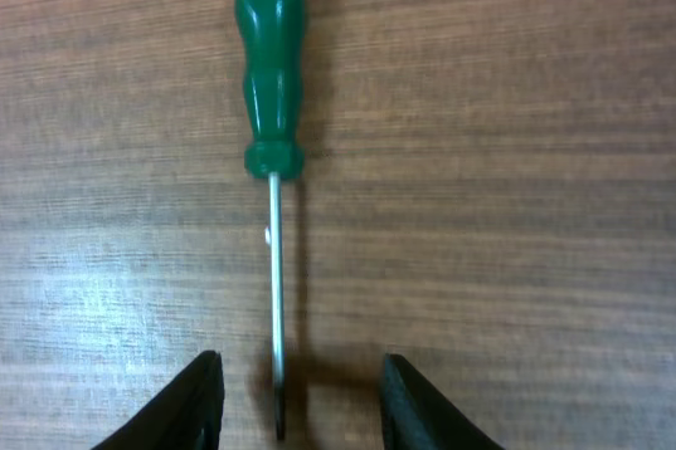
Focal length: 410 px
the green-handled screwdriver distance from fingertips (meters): 0.092
